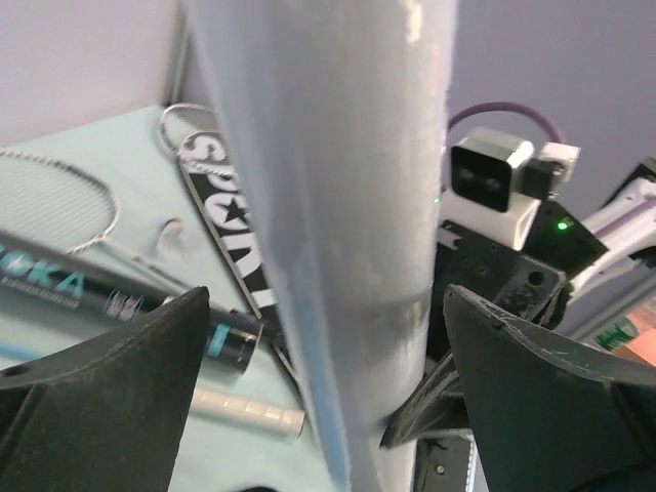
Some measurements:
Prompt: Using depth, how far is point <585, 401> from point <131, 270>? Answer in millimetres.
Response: 580 millimetres

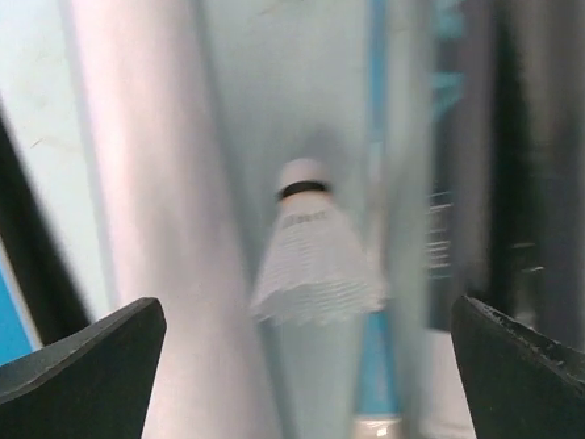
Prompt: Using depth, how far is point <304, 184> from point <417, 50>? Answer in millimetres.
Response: 93 millimetres

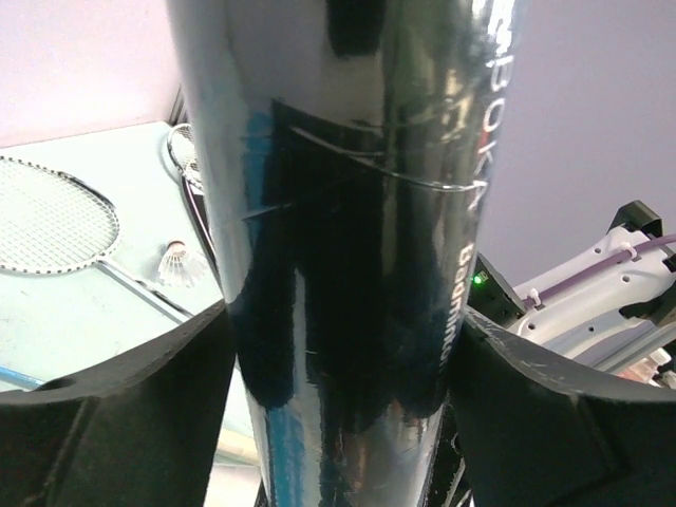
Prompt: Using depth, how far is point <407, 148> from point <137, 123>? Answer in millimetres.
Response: 915 millimetres

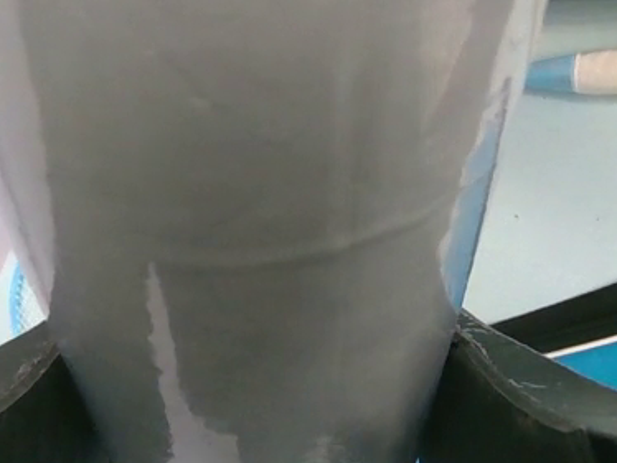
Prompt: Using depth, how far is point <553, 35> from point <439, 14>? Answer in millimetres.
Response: 395 millimetres

